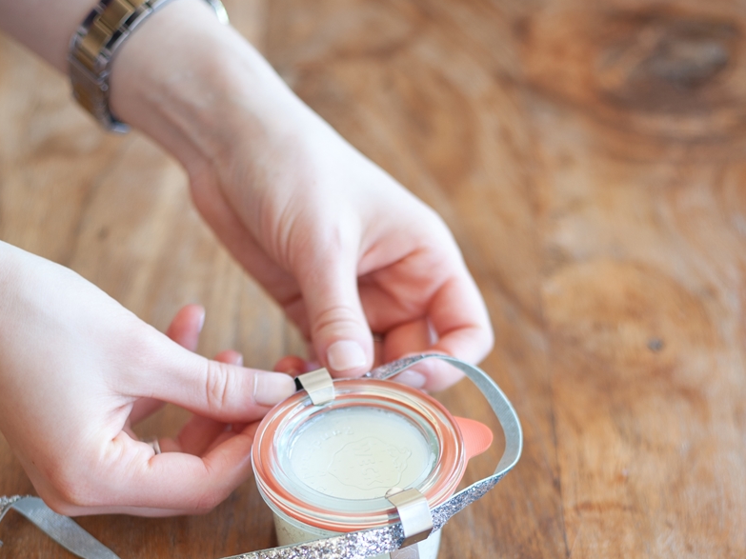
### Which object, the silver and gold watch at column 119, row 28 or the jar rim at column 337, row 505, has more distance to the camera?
The silver and gold watch.

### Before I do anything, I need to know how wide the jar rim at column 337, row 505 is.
6.3 cm.

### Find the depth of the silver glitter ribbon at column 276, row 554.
41.8 cm.

